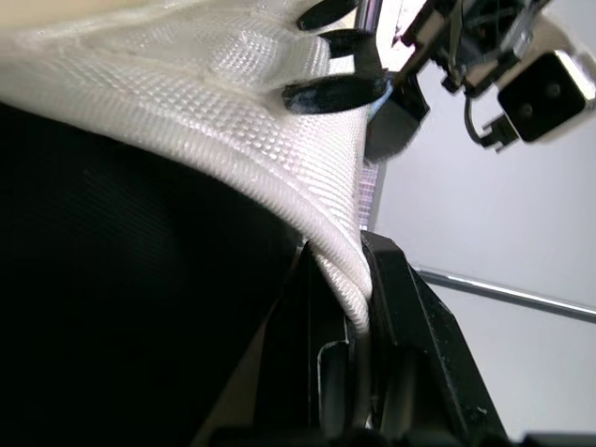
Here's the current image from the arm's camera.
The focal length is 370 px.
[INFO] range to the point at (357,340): 6.4 cm.
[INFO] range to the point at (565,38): 18.4 cm.
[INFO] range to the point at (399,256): 7.4 cm.
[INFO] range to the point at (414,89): 21.4 cm.
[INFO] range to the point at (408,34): 19.4 cm.
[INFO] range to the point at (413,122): 20.8 cm.
